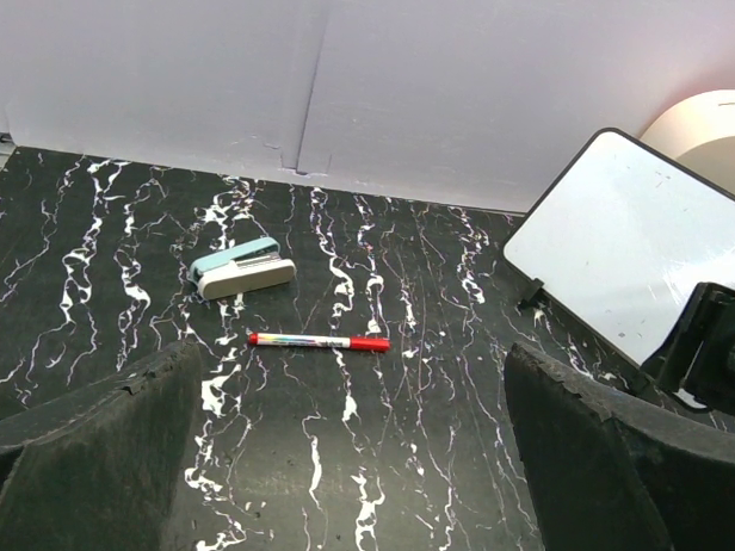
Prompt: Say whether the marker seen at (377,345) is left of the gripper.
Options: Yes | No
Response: No

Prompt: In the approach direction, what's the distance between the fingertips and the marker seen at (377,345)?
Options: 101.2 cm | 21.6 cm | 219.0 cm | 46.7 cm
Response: 21.6 cm

